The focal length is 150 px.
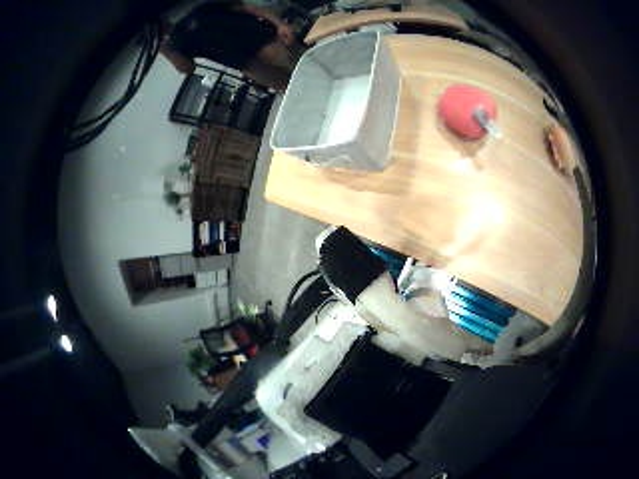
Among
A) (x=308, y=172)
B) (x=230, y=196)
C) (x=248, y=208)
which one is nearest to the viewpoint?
(x=308, y=172)

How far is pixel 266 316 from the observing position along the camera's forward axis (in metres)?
2.08

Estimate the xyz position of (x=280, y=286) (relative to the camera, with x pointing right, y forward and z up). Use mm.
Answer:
(-495, 1828, -654)

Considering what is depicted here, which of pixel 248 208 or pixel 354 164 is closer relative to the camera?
pixel 354 164

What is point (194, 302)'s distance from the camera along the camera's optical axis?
7.638ft

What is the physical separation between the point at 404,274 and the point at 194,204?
233.5 cm

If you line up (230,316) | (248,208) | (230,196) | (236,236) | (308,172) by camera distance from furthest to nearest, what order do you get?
(230,316) → (236,236) → (248,208) → (230,196) → (308,172)

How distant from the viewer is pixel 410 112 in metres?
0.25

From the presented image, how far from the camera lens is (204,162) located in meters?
1.51

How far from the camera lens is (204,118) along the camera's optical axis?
127.4cm

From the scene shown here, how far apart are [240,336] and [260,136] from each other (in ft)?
9.50

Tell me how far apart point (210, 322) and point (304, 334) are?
271.5 cm

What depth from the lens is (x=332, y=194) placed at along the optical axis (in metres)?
0.40

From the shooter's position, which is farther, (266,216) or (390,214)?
(266,216)

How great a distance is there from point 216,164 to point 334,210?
207.3cm

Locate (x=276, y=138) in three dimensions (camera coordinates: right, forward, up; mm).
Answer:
(-104, 320, 235)

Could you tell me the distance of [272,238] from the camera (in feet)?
6.13

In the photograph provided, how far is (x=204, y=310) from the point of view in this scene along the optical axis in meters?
2.54

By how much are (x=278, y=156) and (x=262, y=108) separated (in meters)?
2.37

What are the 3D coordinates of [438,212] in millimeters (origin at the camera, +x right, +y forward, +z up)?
(239, 251, 45)

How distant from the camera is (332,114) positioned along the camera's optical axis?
0.38 metres

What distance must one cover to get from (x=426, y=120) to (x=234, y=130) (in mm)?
2313

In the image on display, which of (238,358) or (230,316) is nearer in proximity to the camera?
(238,358)
